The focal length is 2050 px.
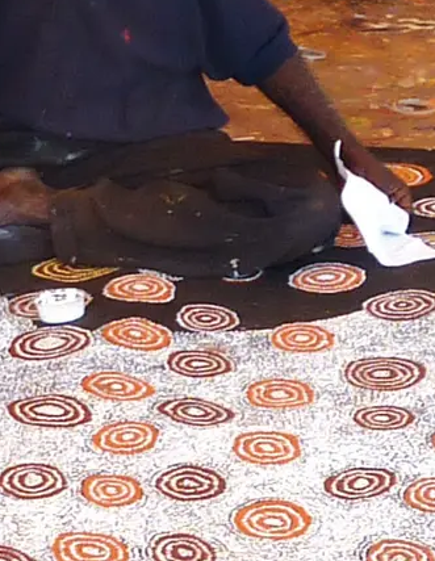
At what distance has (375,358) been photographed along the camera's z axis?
334cm

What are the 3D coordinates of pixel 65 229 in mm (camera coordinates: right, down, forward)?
(-274, -92, 3688)

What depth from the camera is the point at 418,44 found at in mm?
5079

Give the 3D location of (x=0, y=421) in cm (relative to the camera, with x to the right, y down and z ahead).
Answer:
(-33, 22, 314)

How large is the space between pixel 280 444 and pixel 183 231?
0.69 m

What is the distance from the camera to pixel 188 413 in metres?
3.16

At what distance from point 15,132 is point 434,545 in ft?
4.70

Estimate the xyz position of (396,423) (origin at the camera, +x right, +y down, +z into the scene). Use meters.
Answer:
(0.27, 0.22, 3.11)

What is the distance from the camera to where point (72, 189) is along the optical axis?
12.3ft

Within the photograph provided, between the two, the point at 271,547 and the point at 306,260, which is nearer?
the point at 271,547

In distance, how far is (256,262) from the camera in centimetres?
365

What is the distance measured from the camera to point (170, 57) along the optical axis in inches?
148

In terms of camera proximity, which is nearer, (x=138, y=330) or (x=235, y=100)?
(x=138, y=330)

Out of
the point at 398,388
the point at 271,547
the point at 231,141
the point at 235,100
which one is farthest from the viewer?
the point at 235,100

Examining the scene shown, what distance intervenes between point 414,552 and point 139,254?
3.65ft

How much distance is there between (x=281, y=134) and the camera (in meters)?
4.48

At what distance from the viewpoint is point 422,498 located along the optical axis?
288cm

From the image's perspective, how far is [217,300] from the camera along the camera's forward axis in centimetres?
358

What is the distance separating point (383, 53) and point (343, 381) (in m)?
1.91

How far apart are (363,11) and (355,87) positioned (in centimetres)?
64

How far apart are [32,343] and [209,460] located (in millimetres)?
532

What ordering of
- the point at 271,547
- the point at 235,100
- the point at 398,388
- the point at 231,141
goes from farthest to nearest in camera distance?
1. the point at 235,100
2. the point at 231,141
3. the point at 398,388
4. the point at 271,547
